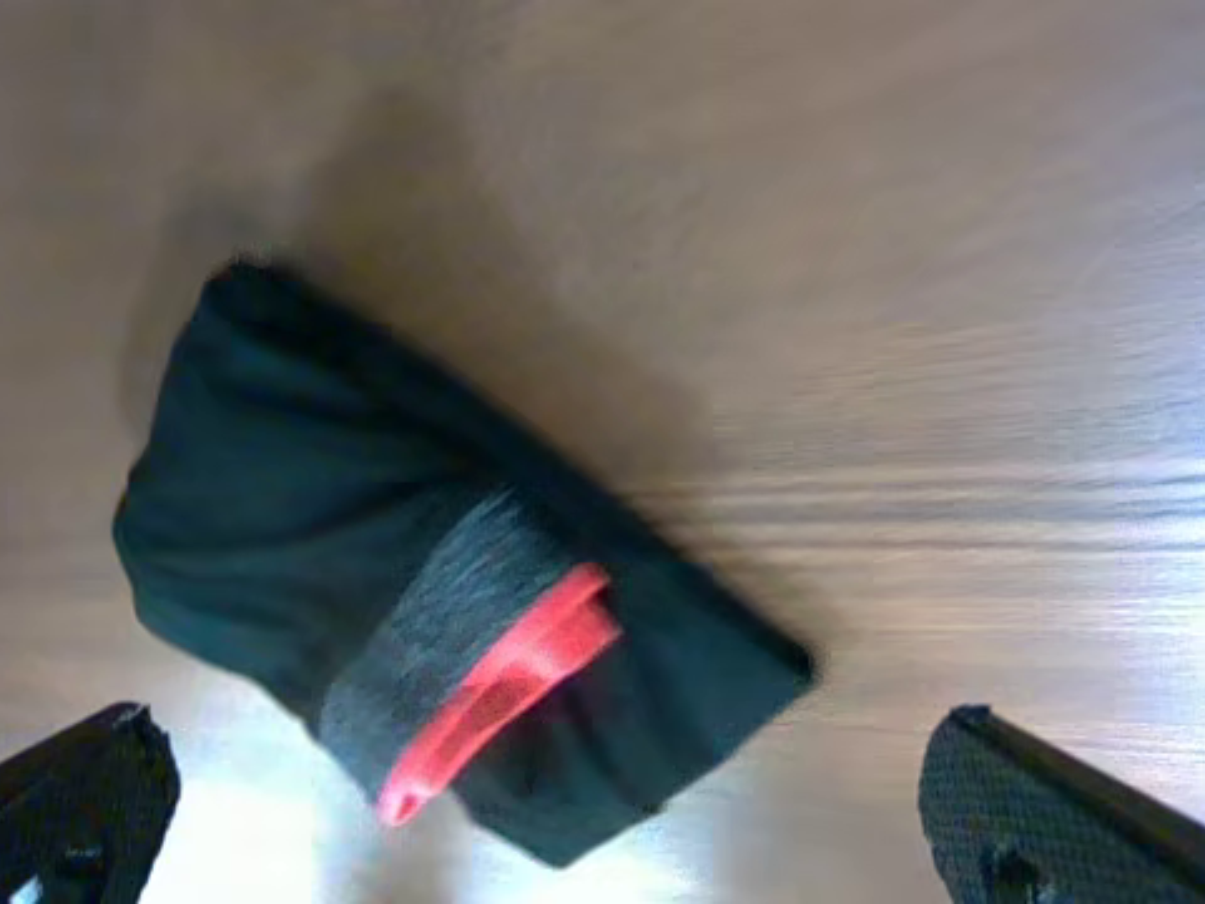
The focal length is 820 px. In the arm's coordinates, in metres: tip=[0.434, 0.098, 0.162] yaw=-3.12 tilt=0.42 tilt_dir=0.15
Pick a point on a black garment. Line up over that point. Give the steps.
Black garment: at (327, 453)
Spot straight below the gripper: (788, 322)
Error right in the image ~ -0.136 m
Error up in the image ~ -0.051 m
Image right, in the arm's axes = (cos(yaw), sin(yaw)) = (cos(-3.12), sin(-3.12)) = (-1.000, -0.022)
Image up, in the arm's axes = (-sin(yaw), cos(yaw)) = (0.022, -1.000)
Move = error right * image right + error up * image up = -0.136 * (-1.000, -0.022) + (-0.051) * (0.022, -1.000) = (0.135, 0.054) m
Target = tip + move = (0.434, 0.098) + (0.135, 0.054) = (0.569, 0.152) m
Length of the move = sqrt(0.135**2 + 0.054**2) = 0.145 m
Already lined up (within 0.02 m)? 0.145 >= 0.02, so no
